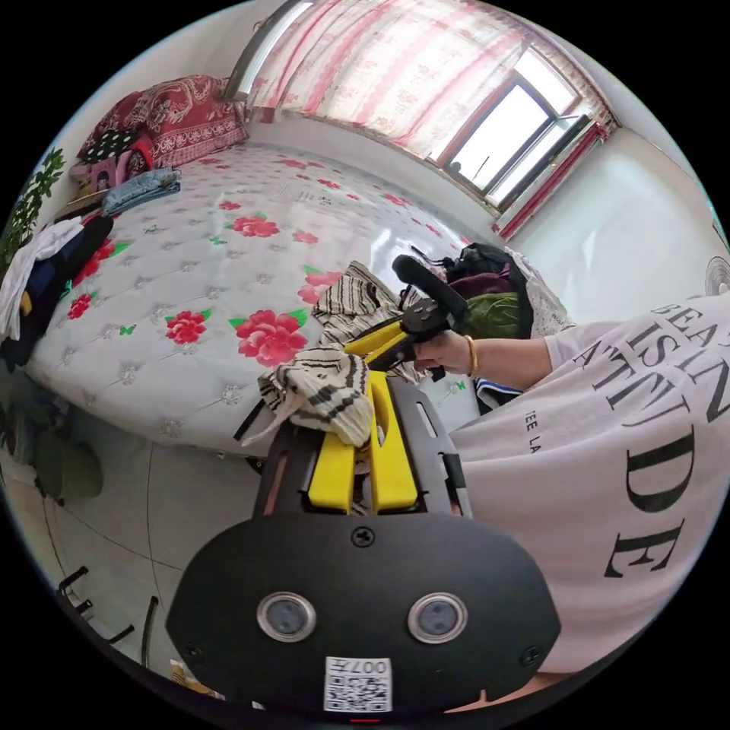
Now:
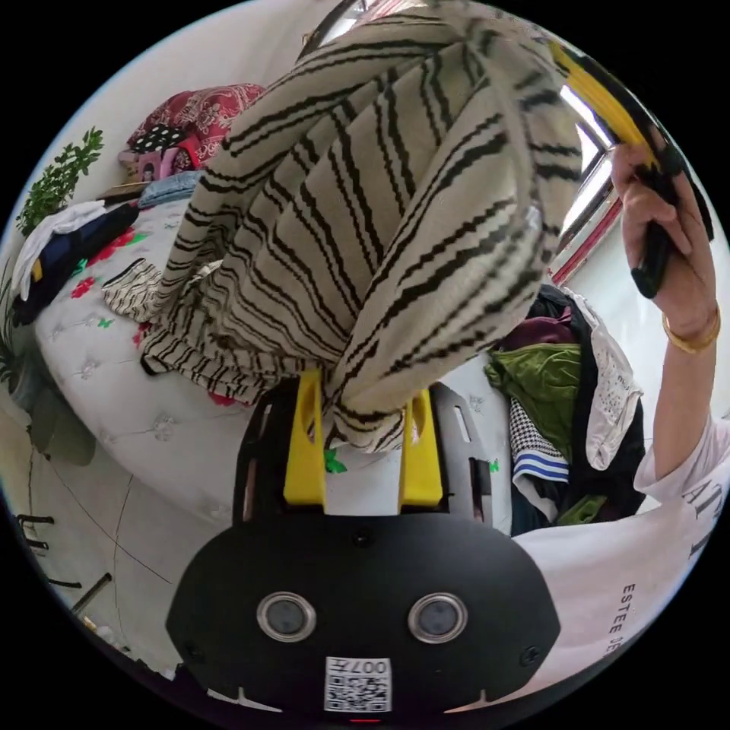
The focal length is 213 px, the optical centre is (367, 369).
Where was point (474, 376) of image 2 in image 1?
hidden
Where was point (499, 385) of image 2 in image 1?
[456, 328]
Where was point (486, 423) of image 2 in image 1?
hidden
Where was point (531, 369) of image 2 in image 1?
[478, 314]
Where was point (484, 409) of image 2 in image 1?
hidden
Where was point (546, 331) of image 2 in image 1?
[489, 284]
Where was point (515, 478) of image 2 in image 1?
[478, 393]
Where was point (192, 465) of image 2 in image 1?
[266, 414]
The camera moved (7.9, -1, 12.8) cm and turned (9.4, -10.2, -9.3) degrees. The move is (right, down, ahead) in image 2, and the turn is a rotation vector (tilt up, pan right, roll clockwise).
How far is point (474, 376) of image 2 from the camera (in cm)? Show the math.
Same point in image 1: hidden, so can't triangulate
Estimated depth ≈ 44.4 cm
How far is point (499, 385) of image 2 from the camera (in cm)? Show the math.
Same point in image 1: (456, 328)
Lens distortion: too large to triangulate
Estimated depth ≈ 45.0 cm
